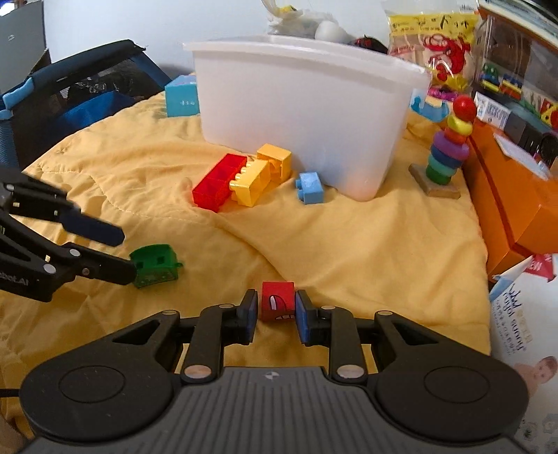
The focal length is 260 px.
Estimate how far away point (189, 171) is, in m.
0.278
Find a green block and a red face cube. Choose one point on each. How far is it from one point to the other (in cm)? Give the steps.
Green block: pixel (154, 266), depth ≈ 17.1 cm
Red face cube: pixel (278, 305), depth ≈ 14.7 cm
Offset in the image plane ≈ 9.0 cm
Depth offset = 17.1 - 14.7 = 2.4 cm
Straight-line distance = √(offset in the image plane² + depth offset²) = √(9.0² + 2.4²) = 9.3 cm
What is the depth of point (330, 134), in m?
0.229
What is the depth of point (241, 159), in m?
0.262
